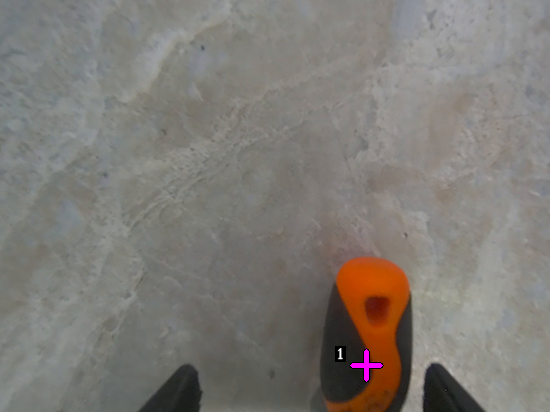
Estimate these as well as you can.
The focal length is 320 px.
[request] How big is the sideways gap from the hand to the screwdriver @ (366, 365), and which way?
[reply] 15 mm to the right
